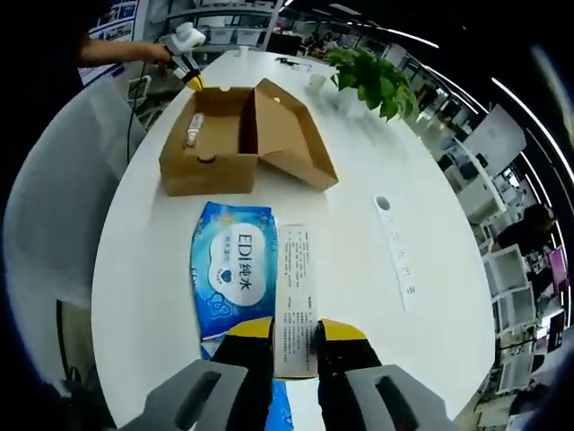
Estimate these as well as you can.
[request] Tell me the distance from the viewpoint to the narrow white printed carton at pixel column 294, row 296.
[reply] 4.5 in or so.
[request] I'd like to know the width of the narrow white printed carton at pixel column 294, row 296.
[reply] I'd estimate 1.0 in.
